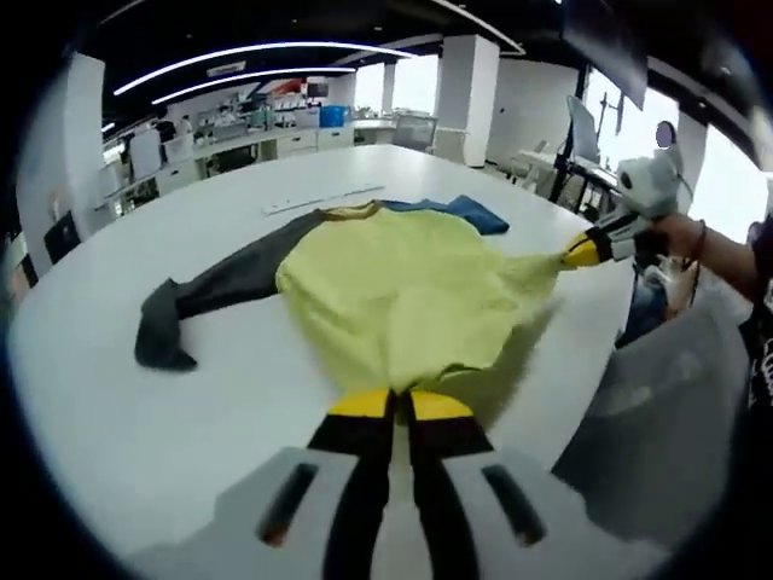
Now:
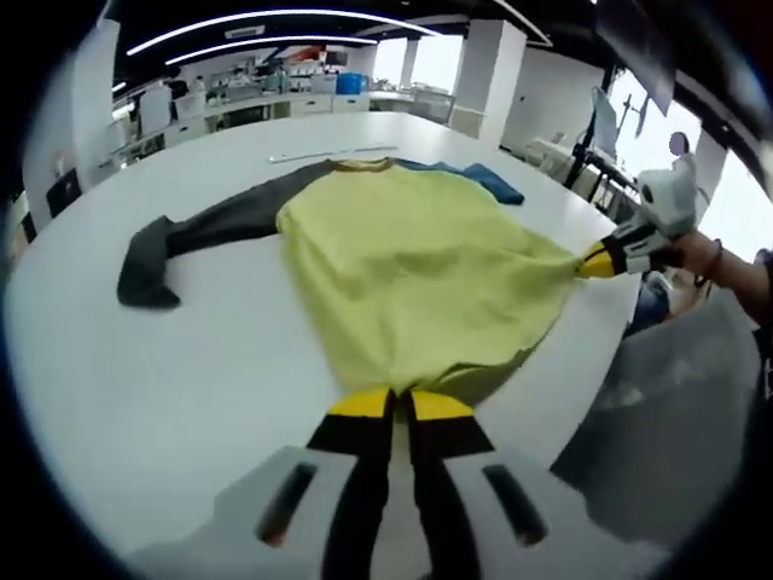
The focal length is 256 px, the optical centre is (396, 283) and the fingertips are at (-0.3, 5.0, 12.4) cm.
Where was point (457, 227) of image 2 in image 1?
[445, 266]
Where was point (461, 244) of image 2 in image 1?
[450, 279]
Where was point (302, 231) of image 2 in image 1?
[302, 288]
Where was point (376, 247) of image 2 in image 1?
[371, 291]
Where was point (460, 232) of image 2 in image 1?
[448, 270]
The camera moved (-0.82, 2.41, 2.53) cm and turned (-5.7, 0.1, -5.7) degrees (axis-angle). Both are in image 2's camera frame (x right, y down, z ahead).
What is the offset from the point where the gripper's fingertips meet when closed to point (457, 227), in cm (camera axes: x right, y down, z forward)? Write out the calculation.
Same point in image 1: (445, 266)
Lens distortion: too large to triangulate
Depth by eye ≈ 29.1 cm
Right of the camera ≈ 7.2 cm
Down from the camera ≈ -6.6 cm
From the fingertips = (right, down, depth) - fingertips = (7.2, -6.6, 29.1) - (-0.3, 5.0, 12.4) = (7.5, -11.6, 16.7) cm
Is that point where the fingertips would close? no
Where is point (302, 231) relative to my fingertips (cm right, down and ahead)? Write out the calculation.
Same point in image 1: (302, 288)
Lens distortion: too large to triangulate
Depth by eye ≈ 24.9 cm
Right of the camera ≈ -9.7 cm
Down from the camera ≈ -5.4 cm
From the fingertips = (right, down, depth) - fingertips = (-9.7, -5.4, 24.9) - (-0.3, 5.0, 12.4) = (-9.4, -10.4, 12.5) cm
Is that point where the fingertips would close? no
